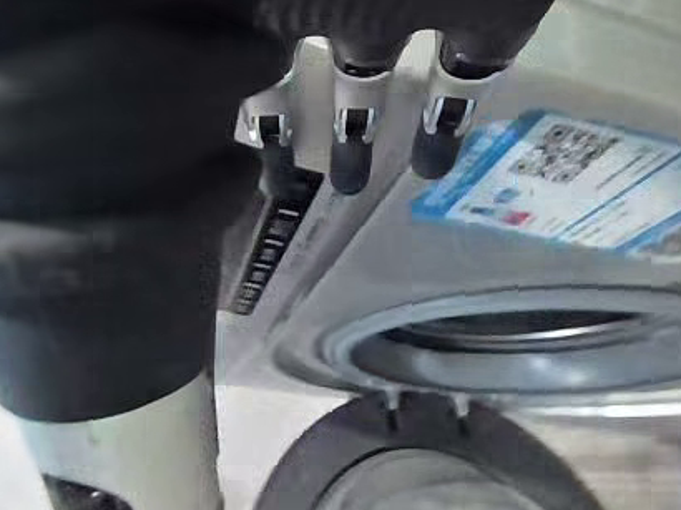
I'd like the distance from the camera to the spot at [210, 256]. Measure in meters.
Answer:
Approximately 0.063 meters
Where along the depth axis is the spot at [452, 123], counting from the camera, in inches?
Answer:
Approximately 6.0 inches
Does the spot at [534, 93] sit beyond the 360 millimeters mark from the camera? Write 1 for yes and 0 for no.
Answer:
0
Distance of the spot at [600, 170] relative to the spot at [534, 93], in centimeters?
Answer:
Approximately 5.7 centimeters
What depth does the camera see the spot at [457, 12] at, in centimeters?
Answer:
Approximately 7.7 centimeters
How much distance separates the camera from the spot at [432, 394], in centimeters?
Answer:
Approximately 59.7 centimeters
